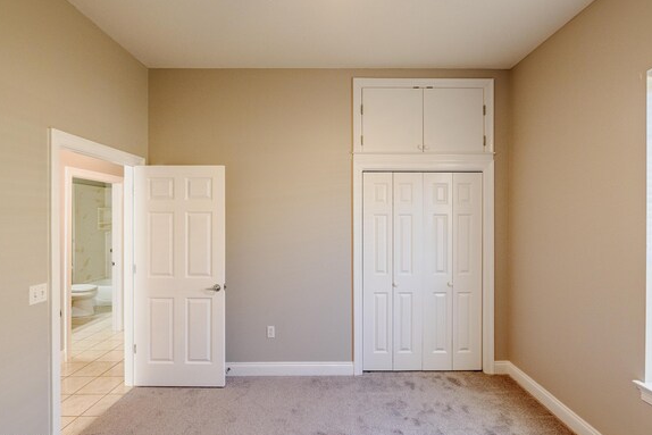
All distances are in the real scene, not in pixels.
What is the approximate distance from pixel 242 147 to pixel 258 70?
74 cm

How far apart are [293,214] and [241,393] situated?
5.34 feet

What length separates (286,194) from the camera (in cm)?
316

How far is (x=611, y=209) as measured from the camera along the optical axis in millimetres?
1951

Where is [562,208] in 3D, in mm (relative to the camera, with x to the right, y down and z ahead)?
(1756, -67, 2383)

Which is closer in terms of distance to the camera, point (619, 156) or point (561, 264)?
point (619, 156)

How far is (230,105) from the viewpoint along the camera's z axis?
3.20 metres

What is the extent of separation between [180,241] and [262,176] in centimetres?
94

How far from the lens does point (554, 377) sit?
2.45 meters

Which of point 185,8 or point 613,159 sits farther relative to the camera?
point 185,8

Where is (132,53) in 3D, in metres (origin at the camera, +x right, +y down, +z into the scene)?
(-1.69, -1.43, 2.96)

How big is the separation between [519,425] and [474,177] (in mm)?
2053

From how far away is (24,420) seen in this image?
189cm

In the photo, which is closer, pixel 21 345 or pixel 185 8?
pixel 21 345

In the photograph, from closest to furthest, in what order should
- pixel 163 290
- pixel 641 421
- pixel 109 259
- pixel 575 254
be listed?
pixel 641 421
pixel 575 254
pixel 163 290
pixel 109 259

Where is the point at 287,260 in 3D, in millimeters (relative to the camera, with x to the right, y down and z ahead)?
(-358, 414, 3160)

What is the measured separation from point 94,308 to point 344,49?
5515 mm

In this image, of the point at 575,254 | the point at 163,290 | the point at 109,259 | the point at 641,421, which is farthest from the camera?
the point at 109,259

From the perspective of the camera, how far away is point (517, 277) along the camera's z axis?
298 cm

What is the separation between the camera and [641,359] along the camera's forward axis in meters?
1.75

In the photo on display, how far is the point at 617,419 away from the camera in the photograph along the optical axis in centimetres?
188

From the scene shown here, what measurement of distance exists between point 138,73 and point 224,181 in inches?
50.0

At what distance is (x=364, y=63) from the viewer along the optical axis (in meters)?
3.04
